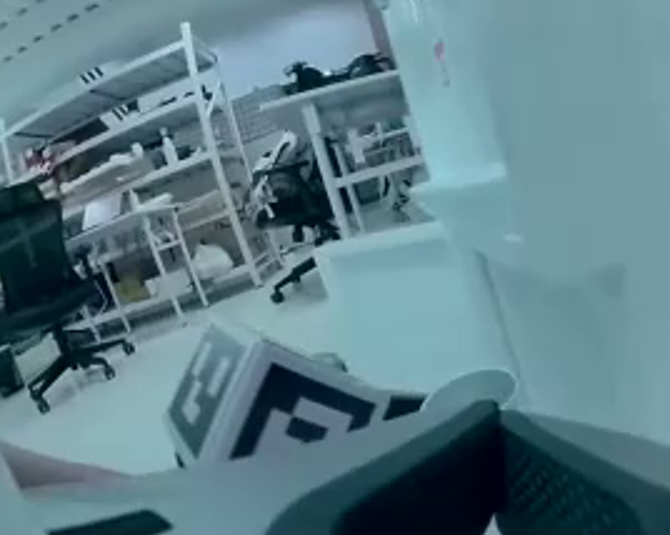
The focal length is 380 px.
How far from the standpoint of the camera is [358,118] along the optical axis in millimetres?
1066

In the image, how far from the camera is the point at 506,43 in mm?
128

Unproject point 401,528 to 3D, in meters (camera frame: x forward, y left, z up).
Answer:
(0.079, -0.010, -0.059)

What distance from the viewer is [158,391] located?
5.283 ft

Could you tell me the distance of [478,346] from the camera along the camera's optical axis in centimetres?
46.4

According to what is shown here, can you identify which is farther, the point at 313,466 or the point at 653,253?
the point at 653,253

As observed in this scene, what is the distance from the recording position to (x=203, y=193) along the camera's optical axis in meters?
3.015

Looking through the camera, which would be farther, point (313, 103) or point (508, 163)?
point (313, 103)

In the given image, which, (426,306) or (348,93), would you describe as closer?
(426,306)

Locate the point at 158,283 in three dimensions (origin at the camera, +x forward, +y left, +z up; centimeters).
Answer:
(299.8, 132.9, -13.4)

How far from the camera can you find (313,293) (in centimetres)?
202.6

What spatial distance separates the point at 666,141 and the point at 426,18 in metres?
0.223

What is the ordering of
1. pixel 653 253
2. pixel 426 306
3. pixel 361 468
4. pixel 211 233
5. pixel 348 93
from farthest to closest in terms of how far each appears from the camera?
pixel 211 233 > pixel 348 93 > pixel 426 306 > pixel 653 253 > pixel 361 468

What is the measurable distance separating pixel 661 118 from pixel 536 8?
8.2cm

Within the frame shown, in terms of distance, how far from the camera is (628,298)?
5.73 inches

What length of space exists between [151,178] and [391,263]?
2.735m

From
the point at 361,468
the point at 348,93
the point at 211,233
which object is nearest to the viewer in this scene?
the point at 361,468

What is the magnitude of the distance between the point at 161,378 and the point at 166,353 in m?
0.358

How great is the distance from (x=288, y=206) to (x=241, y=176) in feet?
4.638

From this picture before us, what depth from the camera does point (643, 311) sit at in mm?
146

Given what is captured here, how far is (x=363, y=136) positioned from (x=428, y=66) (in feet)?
2.530

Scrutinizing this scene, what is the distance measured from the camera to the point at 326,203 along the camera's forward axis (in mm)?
1972

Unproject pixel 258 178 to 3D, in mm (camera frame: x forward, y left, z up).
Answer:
(2053, 411, 453)
